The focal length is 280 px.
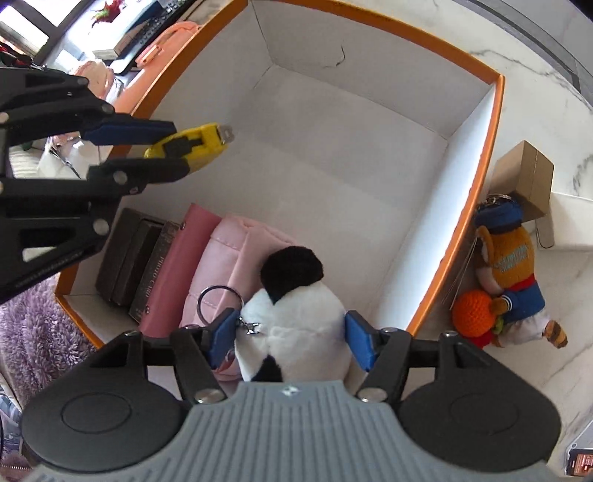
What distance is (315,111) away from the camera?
0.24 m

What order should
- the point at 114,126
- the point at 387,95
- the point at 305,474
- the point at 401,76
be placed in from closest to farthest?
the point at 305,474 < the point at 114,126 < the point at 401,76 < the point at 387,95

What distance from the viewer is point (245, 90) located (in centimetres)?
24.2

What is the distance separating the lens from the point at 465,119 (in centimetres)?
17.9

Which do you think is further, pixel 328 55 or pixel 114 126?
pixel 328 55

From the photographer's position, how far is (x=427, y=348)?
0.08 metres

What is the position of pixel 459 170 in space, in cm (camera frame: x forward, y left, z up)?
(14.9, -10.6, 5.0)

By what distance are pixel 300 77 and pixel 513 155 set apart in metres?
0.22

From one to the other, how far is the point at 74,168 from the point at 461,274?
483mm

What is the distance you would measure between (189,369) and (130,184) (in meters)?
0.08

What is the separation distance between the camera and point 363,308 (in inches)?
8.79

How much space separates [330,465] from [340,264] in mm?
198

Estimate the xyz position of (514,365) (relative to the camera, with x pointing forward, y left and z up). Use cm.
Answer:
(19.8, -22.8, -11.9)

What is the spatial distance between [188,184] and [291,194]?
10.0cm

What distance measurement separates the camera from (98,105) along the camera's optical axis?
9.2 centimetres

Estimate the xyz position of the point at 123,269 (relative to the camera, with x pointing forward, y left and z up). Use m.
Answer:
(0.179, 0.125, -0.015)

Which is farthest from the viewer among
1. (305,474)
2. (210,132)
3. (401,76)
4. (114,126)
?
(401,76)

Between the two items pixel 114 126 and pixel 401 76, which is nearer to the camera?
pixel 114 126

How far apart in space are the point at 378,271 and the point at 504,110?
9.93 inches

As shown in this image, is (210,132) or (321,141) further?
(321,141)

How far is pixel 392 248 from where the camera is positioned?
0.733 feet

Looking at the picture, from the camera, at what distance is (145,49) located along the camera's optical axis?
0.813 feet

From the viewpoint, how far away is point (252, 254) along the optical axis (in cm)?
15.7
